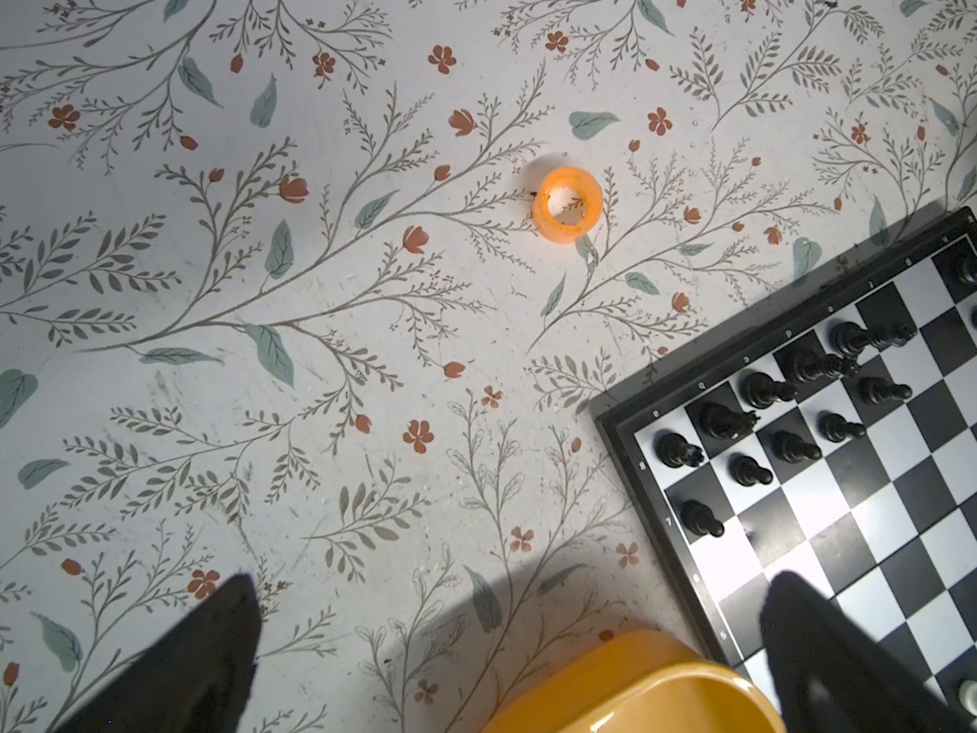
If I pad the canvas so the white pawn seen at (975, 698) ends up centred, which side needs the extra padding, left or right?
right

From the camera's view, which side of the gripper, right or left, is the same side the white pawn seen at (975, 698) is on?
right

